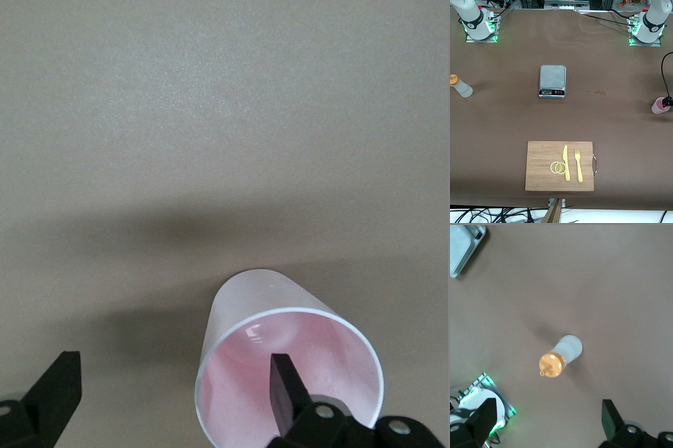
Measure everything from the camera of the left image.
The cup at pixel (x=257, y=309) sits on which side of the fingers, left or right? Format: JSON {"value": "right"}
